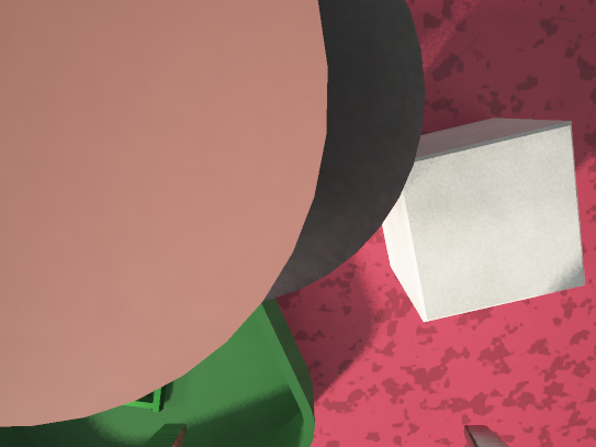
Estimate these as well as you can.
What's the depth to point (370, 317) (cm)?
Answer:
21.0
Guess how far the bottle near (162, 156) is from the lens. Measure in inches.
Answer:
0.7
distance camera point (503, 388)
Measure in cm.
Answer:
22.0
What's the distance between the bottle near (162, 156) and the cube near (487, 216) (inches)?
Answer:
5.4
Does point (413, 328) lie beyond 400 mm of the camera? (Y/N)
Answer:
N
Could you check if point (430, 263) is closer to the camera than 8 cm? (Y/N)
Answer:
N
